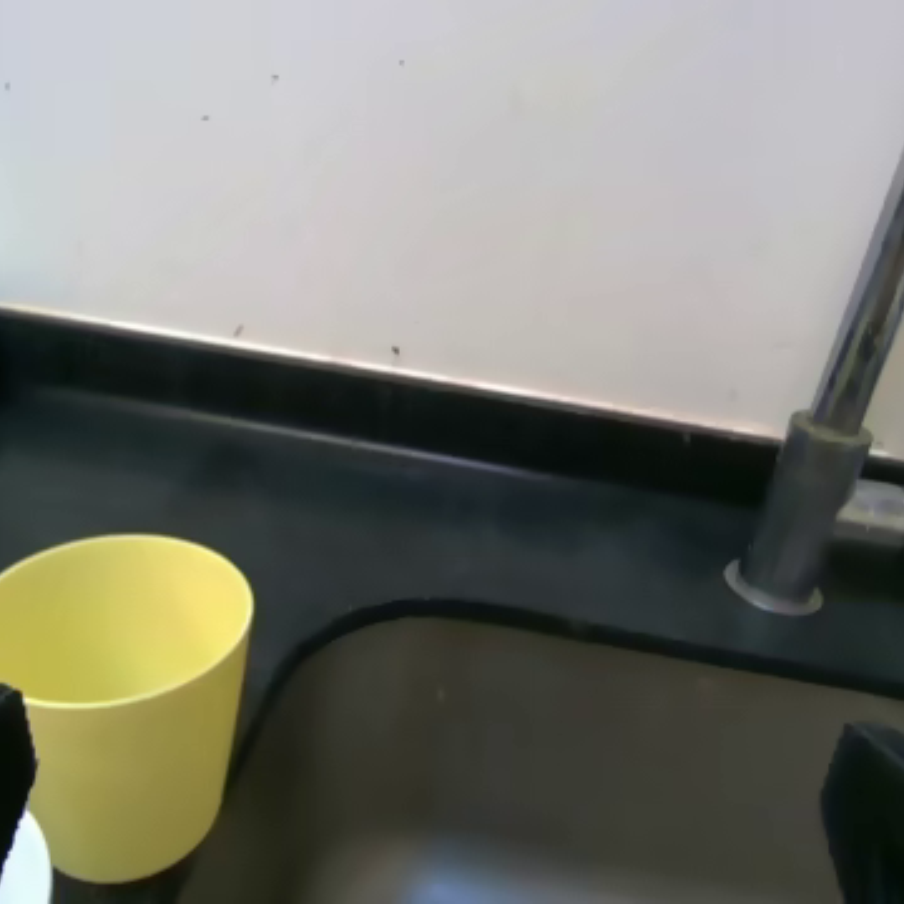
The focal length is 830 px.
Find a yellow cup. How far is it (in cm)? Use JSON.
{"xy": [111, 624], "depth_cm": 26.5}
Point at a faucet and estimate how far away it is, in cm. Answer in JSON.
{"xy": [829, 505], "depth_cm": 37.6}
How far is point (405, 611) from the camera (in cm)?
37.6
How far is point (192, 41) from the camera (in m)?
0.442
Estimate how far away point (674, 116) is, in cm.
42.3
